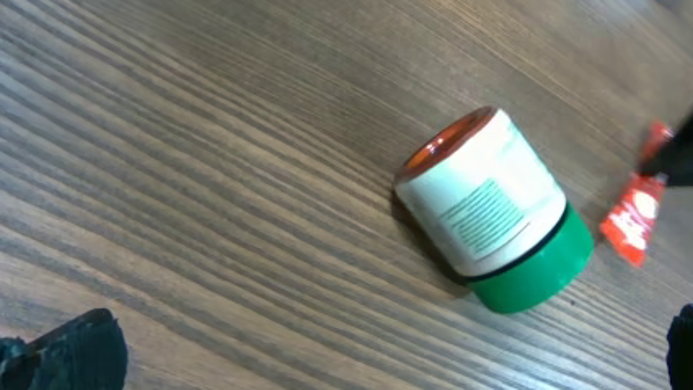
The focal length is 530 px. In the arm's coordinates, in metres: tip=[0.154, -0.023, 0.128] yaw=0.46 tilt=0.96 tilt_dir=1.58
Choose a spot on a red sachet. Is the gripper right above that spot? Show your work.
Red sachet: pixel (628, 222)
Going straight down, the gripper lands at: (207, 345)
Error right in the image ≈ 0.261 m
Error up in the image ≈ 0.081 m
Image right, in the arm's axes = (cos(yaw), sin(yaw)) = (cos(0.46), sin(0.46)) = (0.896, 0.444)
Image up, in the arm's axes = (-sin(yaw), cos(yaw)) = (-0.444, 0.896)
Move = error right × image right + error up × image up = 0.261 × (0.896, 0.444) + 0.081 × (-0.444, 0.896) = (0.198, 0.188) m
New position = tip + move = (0.154, -0.023) + (0.198, 0.188) = (0.352, 0.165) m
Length of the move = √(0.198² + 0.188²) = 0.273 m
Lined up (within 0.02 m)? 0.273 ≥ 0.02, so no
